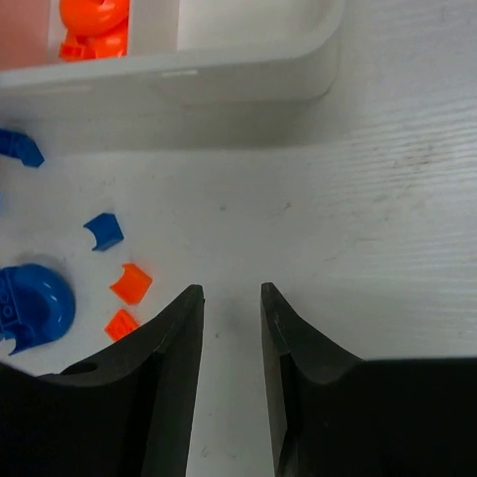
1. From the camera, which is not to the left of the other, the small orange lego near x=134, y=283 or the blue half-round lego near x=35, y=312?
the small orange lego
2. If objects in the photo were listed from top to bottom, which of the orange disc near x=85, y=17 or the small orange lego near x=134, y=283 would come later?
the small orange lego
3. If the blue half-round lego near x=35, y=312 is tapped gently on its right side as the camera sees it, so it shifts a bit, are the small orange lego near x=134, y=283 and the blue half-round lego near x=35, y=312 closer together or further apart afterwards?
further apart
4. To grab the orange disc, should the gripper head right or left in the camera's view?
left
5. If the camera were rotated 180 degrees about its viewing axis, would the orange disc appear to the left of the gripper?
no
